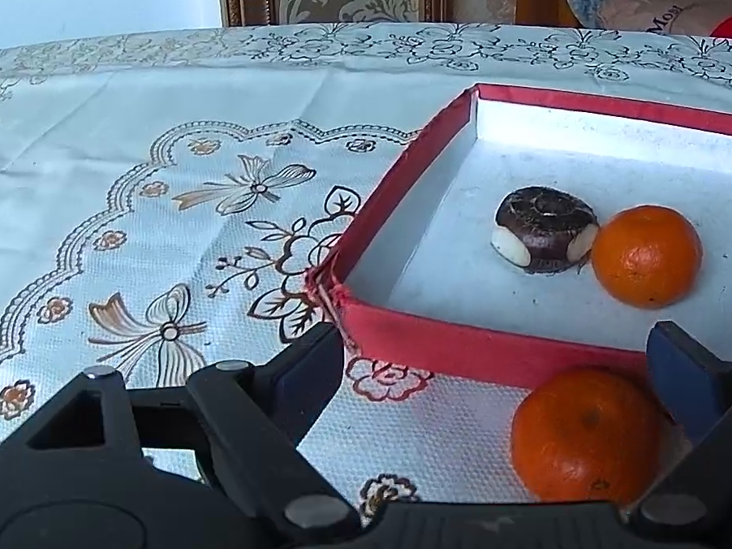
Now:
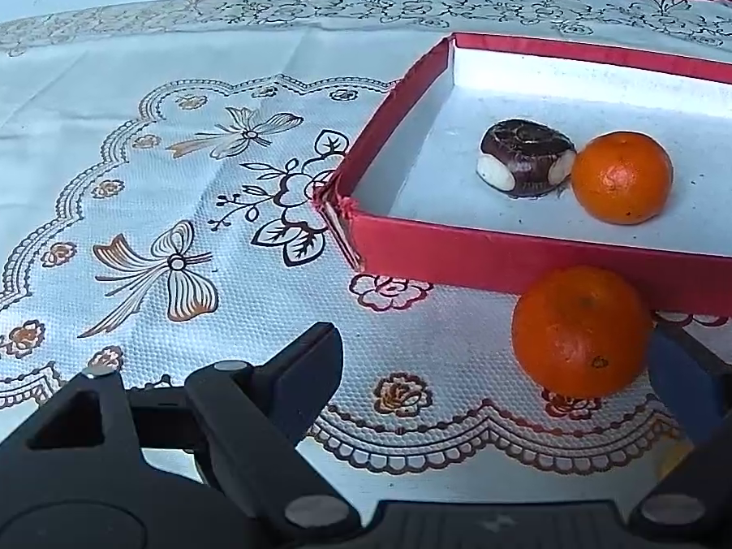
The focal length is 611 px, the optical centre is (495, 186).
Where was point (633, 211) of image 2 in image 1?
[656, 297]
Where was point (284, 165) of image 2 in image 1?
[291, 225]
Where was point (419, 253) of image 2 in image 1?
[418, 345]
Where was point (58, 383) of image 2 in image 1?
hidden
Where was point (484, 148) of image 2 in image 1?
[499, 219]
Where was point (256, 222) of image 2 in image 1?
[254, 291]
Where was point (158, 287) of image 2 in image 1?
[149, 357]
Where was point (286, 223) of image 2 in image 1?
[285, 294]
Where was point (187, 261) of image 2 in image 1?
[180, 331]
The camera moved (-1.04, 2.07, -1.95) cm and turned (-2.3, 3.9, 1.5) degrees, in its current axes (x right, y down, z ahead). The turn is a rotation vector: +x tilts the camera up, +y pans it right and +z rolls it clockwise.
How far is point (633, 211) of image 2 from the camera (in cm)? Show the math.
In image 1: (656, 297)
Lens distortion: small
With the camera's turn undone = (656, 297) rotated by (2.3, -3.9, -1.5) degrees = (614, 267)
Disparity in y = 267 - 211 = 56 px
Pixels from centre = 267 - 186 = 81 px
Depth = (focal length * move down - pixels from centre * move ahead) / disparity = (611 * 2.07 - 81 * (-1.95)) / 56 = (1264.77 - (-157.95)) / 56 = 1422.72 / 56 = 25.4 cm
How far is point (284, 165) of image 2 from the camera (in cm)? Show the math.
In image 1: (291, 225)
Lens distortion: too large to triangulate
Estimated depth ≈ 29.3 cm
